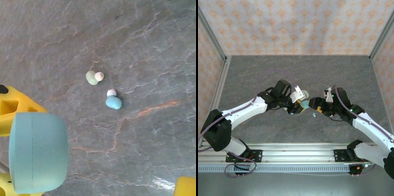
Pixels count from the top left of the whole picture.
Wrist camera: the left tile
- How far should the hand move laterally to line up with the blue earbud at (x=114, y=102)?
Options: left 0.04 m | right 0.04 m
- right 0.04 m
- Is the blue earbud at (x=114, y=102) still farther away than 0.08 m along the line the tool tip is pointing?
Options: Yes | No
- Yes
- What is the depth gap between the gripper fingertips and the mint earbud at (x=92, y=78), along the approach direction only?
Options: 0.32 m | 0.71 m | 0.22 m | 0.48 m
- 0.22 m
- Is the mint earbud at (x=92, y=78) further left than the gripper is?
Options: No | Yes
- No
